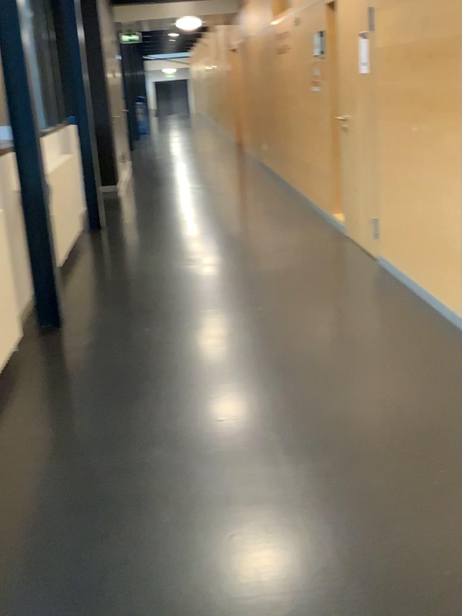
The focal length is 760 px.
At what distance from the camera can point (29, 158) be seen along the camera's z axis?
4563mm

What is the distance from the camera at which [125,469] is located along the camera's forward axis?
9.69 feet

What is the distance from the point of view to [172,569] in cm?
236

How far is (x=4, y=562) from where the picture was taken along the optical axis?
2.44 meters

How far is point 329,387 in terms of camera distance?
3577 millimetres

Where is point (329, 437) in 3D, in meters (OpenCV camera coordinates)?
(0.39, 0.52, 3.11)

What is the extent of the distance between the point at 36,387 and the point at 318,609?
2096mm

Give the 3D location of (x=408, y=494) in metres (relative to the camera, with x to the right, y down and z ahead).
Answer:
(0.61, 0.64, 2.68)

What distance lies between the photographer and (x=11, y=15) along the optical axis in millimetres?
4318

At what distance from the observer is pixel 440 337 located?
13.7ft

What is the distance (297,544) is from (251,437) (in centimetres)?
75

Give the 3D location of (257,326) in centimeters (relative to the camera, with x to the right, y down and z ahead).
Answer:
(16, 11, 443)

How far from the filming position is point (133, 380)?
3.81 meters

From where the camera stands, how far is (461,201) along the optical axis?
12.8 ft

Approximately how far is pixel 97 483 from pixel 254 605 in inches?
35.1
